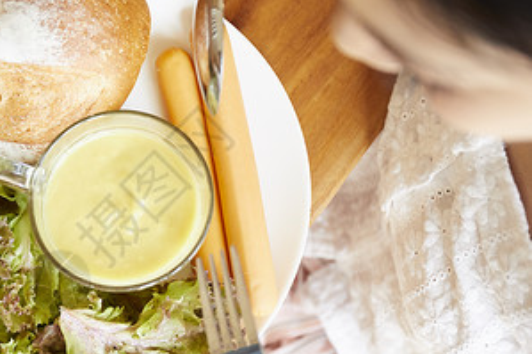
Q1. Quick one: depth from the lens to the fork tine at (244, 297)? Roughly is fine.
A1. roughly 475 millimetres

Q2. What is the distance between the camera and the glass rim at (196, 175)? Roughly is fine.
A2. roughly 501 millimetres

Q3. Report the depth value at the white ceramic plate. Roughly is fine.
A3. roughly 537 millimetres

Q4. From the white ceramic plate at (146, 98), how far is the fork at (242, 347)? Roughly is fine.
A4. roughly 157 millimetres

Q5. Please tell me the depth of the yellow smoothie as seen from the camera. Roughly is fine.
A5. roughly 493 millimetres

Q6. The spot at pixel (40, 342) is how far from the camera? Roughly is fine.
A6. roughly 504 millimetres

